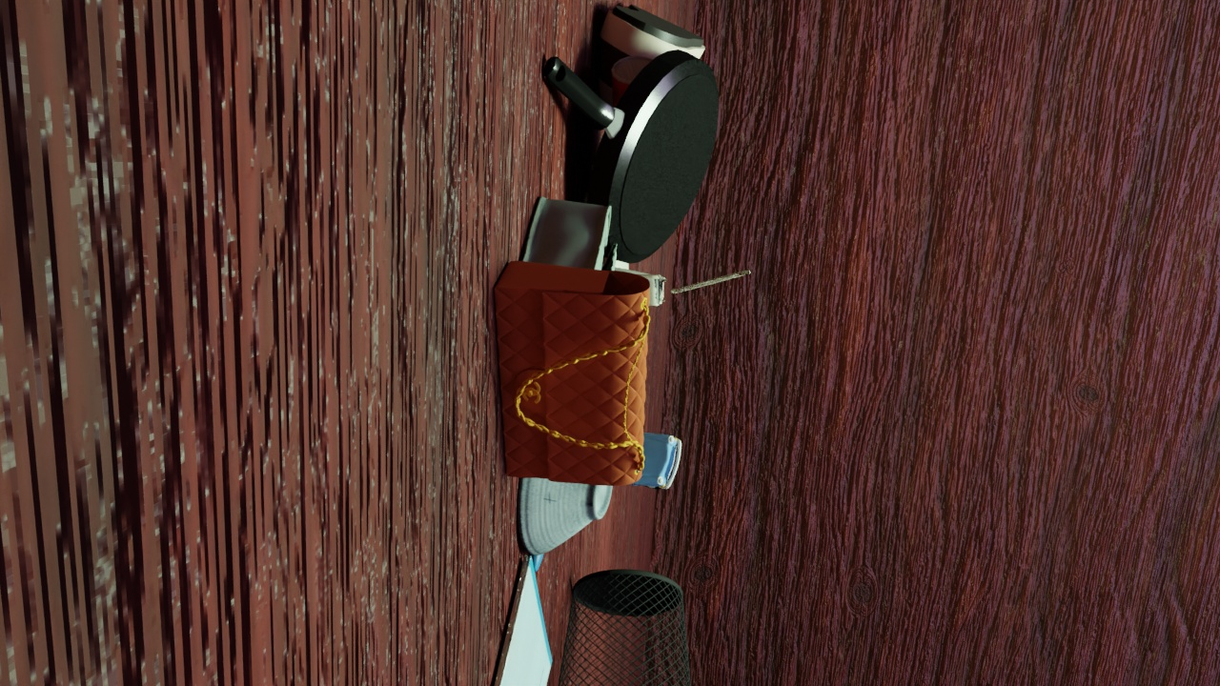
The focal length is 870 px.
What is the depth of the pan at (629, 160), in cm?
85.4
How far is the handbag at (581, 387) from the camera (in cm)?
65.9
